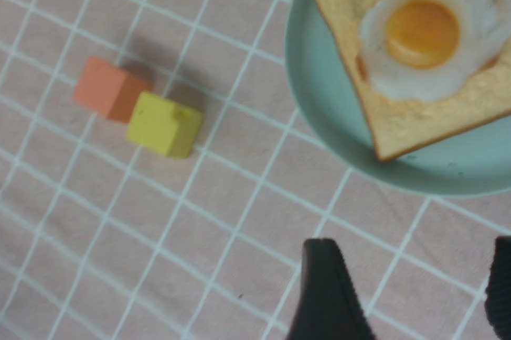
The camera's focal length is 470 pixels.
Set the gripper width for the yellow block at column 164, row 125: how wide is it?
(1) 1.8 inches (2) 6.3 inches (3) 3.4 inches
(1)
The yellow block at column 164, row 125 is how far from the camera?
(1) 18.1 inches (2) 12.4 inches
(2)
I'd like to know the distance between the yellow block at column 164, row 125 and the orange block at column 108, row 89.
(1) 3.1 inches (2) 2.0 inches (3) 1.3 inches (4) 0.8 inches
(2)
